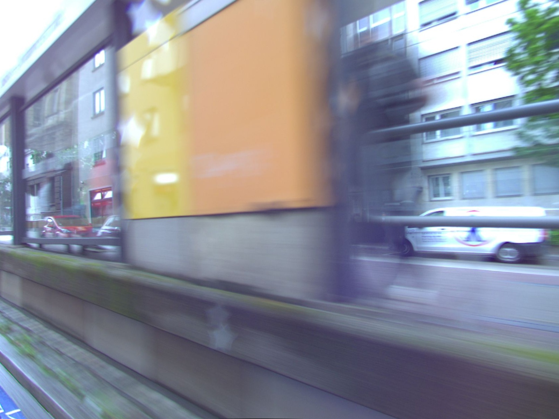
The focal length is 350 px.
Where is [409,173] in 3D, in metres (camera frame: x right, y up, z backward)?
(0.62, 0.17, -1.70)

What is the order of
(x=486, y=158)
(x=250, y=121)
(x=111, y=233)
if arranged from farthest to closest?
(x=111, y=233)
(x=250, y=121)
(x=486, y=158)

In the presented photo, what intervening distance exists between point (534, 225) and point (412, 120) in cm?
65

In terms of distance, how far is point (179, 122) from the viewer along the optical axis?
2638 millimetres

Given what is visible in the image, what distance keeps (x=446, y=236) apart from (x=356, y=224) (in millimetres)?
388

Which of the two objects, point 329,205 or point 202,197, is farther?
point 202,197

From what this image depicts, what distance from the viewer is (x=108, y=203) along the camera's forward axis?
12.2ft

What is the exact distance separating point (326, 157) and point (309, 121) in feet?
0.97

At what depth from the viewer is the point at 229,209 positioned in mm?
2156

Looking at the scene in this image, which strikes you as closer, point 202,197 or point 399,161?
point 399,161

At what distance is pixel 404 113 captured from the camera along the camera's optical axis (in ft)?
6.03

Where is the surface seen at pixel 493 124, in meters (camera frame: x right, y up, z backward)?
(0.86, 0.33, -1.46)

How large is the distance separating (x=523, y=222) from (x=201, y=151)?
1760 millimetres

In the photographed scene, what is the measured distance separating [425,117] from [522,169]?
1.46 feet

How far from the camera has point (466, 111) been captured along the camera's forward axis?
4.93ft

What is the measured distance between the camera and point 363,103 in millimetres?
1854

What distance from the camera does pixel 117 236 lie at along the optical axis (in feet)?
11.5

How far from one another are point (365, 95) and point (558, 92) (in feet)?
3.30

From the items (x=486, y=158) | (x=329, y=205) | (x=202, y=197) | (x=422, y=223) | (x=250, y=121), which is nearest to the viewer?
(x=486, y=158)

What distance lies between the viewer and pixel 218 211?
225 cm

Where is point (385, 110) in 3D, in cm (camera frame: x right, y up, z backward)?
(54, 49, -182)

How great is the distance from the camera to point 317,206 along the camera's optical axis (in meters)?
1.93

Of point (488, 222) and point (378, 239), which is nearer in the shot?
point (488, 222)
